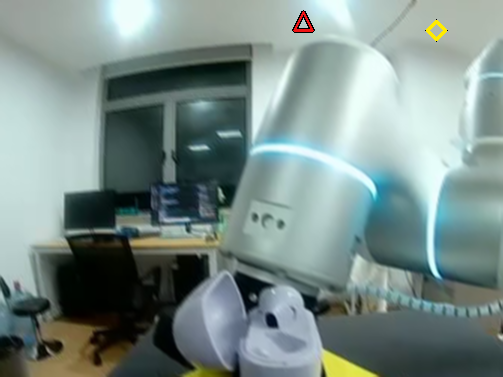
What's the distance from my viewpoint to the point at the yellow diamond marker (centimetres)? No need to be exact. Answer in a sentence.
The camera is separated from the point at the yellow diamond marker by 219 centimeters.
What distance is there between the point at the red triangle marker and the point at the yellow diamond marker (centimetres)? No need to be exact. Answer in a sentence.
The direct distance between the point at the red triangle marker and the point at the yellow diamond marker works out to 117 centimeters.
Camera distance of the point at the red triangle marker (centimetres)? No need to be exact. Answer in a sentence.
In camera coordinates, the point at the red triangle marker has a depth of 241 centimeters.
